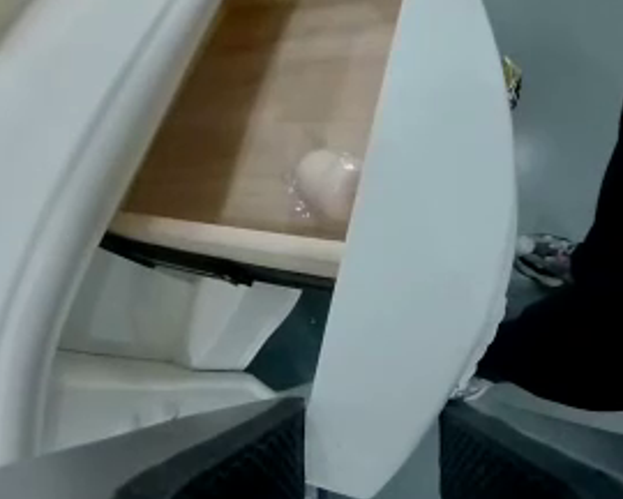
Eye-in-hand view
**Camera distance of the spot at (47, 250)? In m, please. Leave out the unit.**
0.124

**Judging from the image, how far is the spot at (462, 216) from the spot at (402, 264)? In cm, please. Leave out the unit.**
2.3

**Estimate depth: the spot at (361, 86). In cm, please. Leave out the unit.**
26.3

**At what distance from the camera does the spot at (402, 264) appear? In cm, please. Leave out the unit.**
9.5

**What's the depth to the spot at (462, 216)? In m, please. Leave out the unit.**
0.093

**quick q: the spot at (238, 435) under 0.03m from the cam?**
No

